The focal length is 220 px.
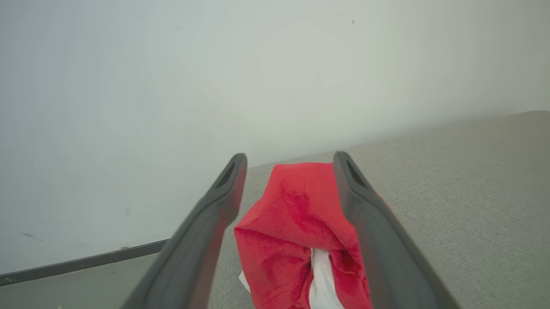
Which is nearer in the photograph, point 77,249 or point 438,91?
point 438,91

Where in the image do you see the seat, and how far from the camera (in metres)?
(460,192), 0.345 metres

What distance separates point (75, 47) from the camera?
14.70 inches

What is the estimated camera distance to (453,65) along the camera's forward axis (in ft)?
1.600

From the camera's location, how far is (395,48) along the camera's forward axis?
451 mm

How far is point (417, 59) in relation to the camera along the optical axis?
0.469 m

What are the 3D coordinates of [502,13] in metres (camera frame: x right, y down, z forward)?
(0.482, -0.299, 0.427)

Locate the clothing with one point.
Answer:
(292,223)

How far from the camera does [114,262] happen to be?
2.198 feet

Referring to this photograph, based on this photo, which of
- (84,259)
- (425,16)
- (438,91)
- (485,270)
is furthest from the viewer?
(84,259)

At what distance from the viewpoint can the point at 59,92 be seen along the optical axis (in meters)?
0.412

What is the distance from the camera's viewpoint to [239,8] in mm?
378

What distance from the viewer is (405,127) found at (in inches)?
22.96

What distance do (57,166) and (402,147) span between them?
0.775 meters

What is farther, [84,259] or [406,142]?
[84,259]

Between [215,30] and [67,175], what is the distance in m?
0.495

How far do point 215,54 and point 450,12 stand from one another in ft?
1.551

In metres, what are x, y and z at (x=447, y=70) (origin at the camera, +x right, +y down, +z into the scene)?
(0.402, -0.196, 0.494)

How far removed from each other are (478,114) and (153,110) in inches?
32.52
